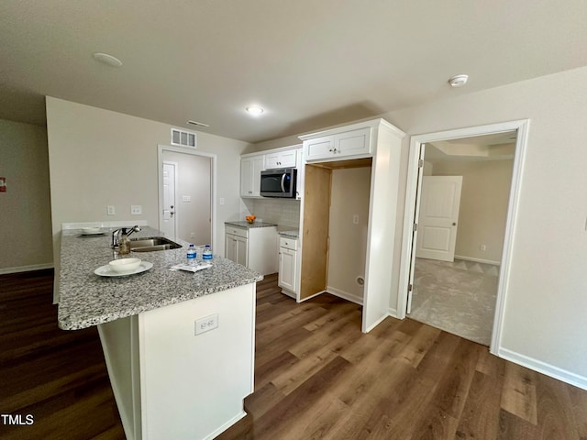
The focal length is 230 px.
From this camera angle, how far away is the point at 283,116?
2.96m

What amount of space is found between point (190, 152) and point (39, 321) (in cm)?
273

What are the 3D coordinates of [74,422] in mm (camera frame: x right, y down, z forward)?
(-1303, 1205, 1367)

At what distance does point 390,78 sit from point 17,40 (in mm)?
2789

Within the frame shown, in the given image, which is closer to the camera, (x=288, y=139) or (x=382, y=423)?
(x=382, y=423)

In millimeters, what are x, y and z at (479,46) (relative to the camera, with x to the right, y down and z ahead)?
(1222, -1144, 1511)

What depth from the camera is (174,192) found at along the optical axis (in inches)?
207

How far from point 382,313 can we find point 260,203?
2840mm

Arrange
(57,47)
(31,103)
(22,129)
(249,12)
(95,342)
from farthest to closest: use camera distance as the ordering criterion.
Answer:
(22,129) > (31,103) > (95,342) > (57,47) > (249,12)

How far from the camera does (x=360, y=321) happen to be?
8.63ft

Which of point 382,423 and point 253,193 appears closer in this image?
point 382,423

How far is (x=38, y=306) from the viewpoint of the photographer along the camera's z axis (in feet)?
8.84

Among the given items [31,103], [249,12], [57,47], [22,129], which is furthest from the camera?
[22,129]

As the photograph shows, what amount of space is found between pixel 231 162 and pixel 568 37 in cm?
402

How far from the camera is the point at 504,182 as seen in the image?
496 cm

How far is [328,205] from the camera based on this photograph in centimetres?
336

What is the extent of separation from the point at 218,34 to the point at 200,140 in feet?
8.37

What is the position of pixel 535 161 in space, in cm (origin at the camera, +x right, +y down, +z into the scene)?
(200, -48, 190)

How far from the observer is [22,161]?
149 inches

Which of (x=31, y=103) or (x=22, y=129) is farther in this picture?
(x=22, y=129)

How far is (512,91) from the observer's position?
77.2 inches

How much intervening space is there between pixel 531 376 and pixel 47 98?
213 inches

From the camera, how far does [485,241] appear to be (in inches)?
205
